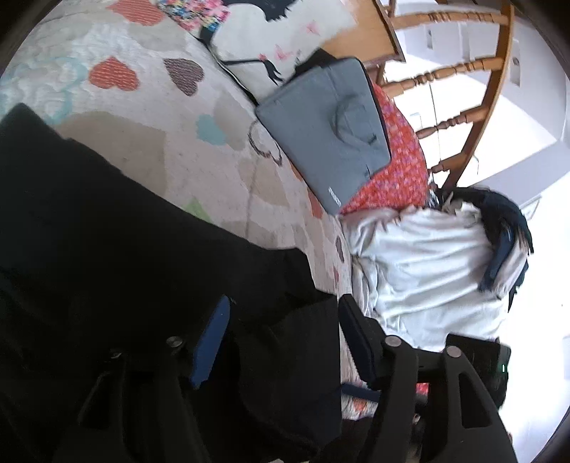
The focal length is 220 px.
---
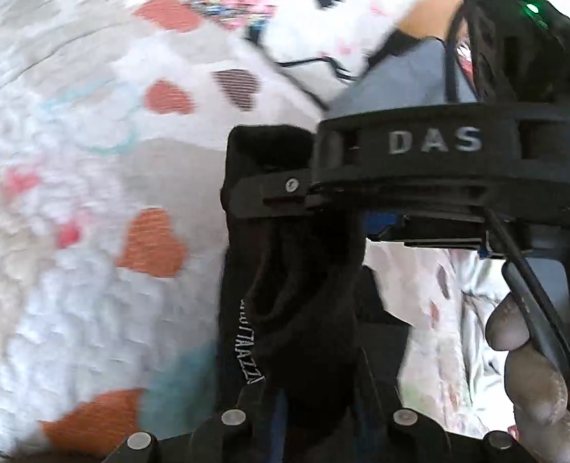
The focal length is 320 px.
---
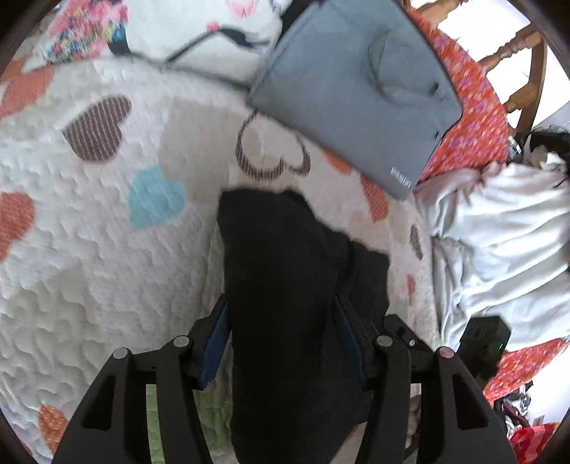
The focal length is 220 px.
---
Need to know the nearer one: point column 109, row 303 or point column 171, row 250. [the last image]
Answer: point column 109, row 303
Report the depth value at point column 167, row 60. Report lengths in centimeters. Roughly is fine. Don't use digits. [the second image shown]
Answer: thirty-one centimetres
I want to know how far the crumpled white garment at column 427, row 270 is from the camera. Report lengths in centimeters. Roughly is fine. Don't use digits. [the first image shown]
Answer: sixty-six centimetres
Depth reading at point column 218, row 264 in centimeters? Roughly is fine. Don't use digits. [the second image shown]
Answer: twenty-five centimetres
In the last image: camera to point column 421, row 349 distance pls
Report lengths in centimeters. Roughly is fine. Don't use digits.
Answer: sixteen centimetres
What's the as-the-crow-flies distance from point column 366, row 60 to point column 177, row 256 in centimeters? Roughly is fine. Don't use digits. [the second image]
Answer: forty-seven centimetres
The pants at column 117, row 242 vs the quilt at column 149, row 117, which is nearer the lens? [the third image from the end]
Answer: the pants
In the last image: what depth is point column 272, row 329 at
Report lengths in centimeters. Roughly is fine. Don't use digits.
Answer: eleven centimetres
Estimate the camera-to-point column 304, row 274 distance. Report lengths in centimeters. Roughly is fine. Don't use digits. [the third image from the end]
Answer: twenty-five centimetres
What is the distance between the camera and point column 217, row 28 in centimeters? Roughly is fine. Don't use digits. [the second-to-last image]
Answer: thirty-nine centimetres
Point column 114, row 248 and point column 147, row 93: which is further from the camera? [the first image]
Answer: point column 147, row 93
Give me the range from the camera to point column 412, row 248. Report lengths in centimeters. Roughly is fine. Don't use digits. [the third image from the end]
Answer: sixty-nine centimetres
